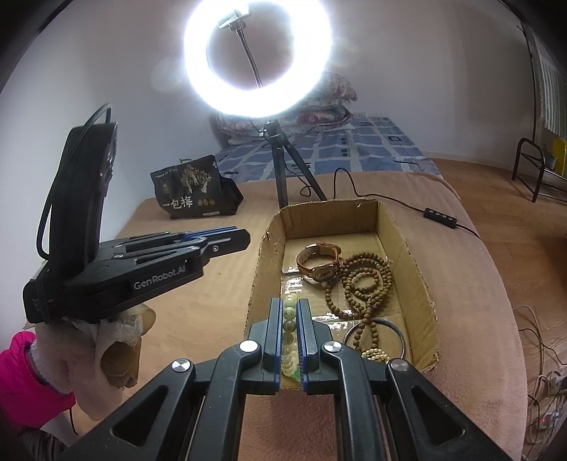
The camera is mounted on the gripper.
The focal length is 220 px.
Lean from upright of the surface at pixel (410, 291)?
9 deg

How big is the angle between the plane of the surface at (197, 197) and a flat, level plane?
74 deg

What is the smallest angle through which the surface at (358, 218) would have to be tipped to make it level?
84 deg

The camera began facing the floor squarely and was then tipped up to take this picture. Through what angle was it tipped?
55 deg

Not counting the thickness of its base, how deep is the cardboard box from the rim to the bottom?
6 cm

